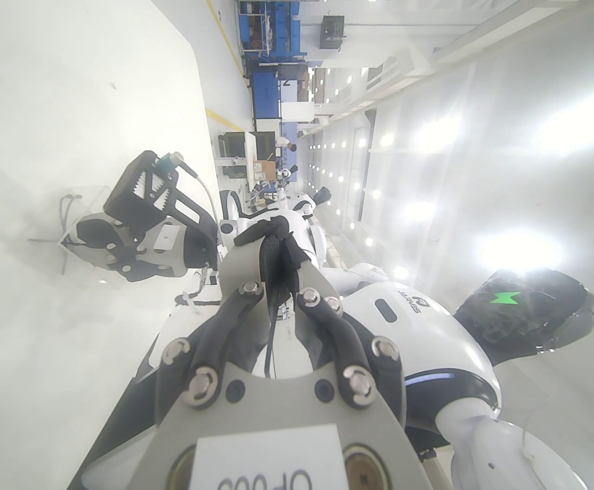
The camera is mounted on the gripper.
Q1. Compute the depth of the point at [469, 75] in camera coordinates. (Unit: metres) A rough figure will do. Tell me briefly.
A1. The depth of the point at [469, 75] is 3.60 metres.

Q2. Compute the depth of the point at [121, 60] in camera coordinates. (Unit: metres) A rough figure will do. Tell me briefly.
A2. The depth of the point at [121, 60] is 0.34 metres.

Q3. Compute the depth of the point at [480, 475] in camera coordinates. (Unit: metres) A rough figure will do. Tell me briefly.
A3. The depth of the point at [480, 475] is 0.28 metres.

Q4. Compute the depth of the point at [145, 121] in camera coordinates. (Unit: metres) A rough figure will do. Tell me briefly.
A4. The depth of the point at [145, 121] is 0.39 metres.

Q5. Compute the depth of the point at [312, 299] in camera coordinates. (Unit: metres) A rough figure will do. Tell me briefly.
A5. The depth of the point at [312, 299] is 0.09 metres.

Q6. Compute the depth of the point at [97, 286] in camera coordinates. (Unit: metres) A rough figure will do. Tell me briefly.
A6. The depth of the point at [97, 286] is 0.28 metres.

